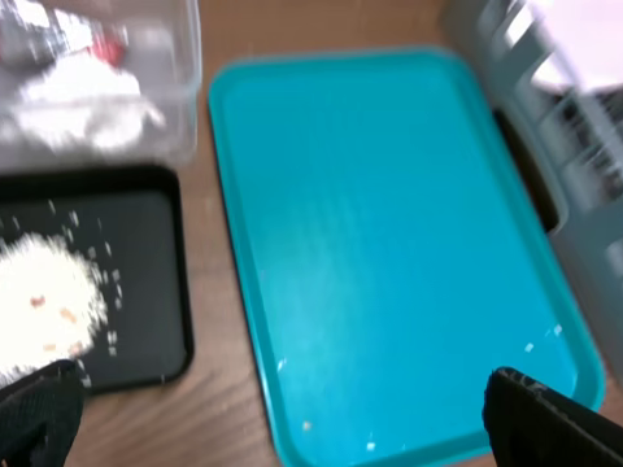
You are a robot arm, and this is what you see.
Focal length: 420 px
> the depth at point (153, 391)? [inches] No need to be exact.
13 in
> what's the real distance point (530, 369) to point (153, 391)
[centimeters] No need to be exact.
33 cm
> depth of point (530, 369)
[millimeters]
390 mm
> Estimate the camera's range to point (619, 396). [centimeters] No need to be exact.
40 cm
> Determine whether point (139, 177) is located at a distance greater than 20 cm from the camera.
yes
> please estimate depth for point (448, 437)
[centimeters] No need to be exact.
35 cm
